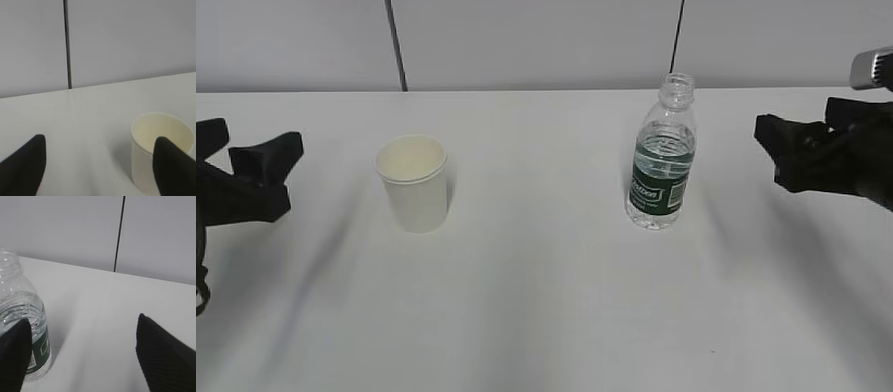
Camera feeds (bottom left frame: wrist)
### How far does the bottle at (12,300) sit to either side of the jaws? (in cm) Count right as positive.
-7.1

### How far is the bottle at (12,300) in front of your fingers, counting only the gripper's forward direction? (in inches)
3.1

